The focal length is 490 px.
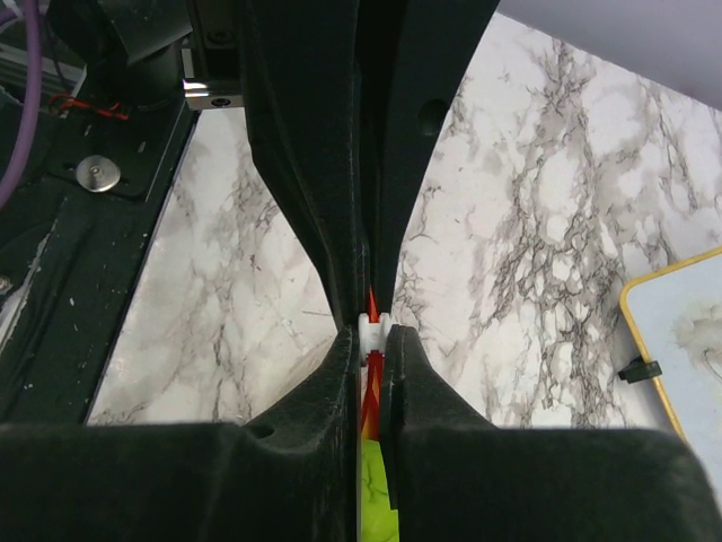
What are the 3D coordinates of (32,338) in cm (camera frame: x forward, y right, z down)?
(34.6, -22.0, 4.5)

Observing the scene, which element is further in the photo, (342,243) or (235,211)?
(235,211)

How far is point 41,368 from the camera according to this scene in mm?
342

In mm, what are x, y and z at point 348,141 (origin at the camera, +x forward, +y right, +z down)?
(113, -3, -30)

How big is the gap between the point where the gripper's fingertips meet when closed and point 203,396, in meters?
0.252

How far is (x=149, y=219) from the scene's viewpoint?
0.387 m

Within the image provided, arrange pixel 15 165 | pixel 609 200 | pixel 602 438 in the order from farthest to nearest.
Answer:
pixel 609 200, pixel 15 165, pixel 602 438

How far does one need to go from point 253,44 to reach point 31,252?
335 millimetres

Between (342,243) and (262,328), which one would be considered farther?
(262,328)

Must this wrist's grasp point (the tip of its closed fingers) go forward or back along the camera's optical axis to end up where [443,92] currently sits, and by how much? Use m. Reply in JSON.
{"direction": "back", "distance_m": 0.037}

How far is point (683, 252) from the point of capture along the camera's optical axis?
51.3cm

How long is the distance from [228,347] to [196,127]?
0.608ft

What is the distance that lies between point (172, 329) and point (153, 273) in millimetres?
44

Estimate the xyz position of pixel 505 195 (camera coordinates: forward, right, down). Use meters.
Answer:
(0.476, 0.144, -0.074)

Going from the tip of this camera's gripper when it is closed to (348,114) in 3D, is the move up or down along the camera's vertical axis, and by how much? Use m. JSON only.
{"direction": "up", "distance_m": 0.054}

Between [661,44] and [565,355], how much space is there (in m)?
0.433

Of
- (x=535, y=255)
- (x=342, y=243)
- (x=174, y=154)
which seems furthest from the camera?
(x=535, y=255)

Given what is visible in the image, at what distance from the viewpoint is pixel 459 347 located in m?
0.418

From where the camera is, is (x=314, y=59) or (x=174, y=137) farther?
(x=174, y=137)

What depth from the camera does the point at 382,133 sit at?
0.115 metres

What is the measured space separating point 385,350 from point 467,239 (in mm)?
343

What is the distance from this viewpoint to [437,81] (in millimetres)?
109

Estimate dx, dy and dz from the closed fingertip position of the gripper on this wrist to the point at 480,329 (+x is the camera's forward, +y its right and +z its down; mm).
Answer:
(278, 100, 32)

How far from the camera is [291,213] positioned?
163 millimetres

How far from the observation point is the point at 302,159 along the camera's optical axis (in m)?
0.114

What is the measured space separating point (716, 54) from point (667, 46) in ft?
0.212

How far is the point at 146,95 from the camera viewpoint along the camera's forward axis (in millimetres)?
389
